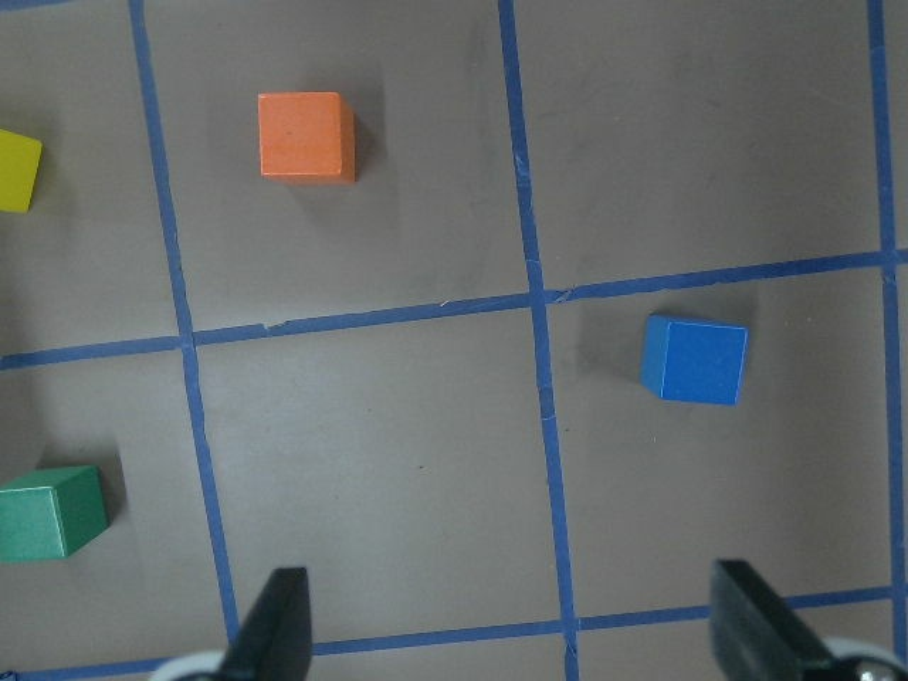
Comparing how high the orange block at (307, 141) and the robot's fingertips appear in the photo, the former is higher.
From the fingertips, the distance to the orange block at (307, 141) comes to 30.9cm.
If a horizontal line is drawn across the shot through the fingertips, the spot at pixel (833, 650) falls below it.
